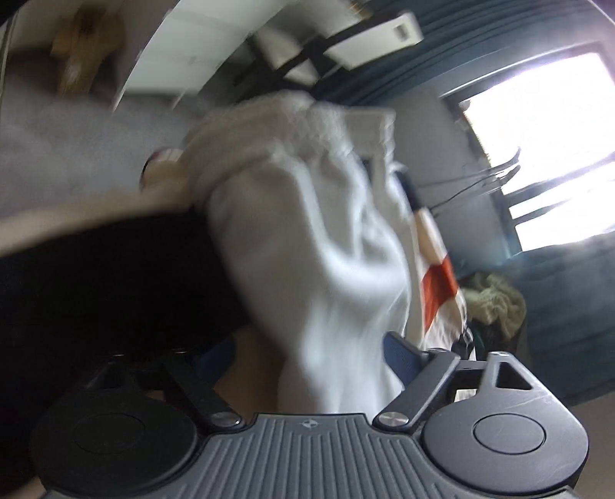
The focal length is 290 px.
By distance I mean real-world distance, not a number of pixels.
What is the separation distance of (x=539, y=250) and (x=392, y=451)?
181.4 cm

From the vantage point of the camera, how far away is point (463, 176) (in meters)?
1.46

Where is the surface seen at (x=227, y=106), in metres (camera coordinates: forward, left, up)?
(1.283, 0.425, 0.832)

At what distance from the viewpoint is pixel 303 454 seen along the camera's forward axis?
0.05 metres

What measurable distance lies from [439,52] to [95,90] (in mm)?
1727

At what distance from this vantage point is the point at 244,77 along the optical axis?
4.701 ft

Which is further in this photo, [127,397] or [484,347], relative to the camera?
[484,347]

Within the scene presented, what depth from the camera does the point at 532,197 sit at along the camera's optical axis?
55.00 inches

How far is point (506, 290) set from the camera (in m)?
1.33

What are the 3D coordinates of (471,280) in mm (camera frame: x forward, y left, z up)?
(1449, -912, -76)

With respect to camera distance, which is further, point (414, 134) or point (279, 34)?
point (414, 134)

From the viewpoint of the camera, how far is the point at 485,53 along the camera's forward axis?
1.07 metres

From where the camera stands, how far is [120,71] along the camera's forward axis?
0.64m

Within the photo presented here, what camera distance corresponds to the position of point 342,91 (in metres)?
1.50

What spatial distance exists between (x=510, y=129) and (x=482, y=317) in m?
1.19

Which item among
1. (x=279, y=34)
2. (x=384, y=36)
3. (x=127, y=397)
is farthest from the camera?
(x=279, y=34)

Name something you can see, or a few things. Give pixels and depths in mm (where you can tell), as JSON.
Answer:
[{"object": "garment", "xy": [315, 246]}, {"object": "white dresser", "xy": [185, 42], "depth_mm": 646}]

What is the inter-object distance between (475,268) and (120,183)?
5.778 feet
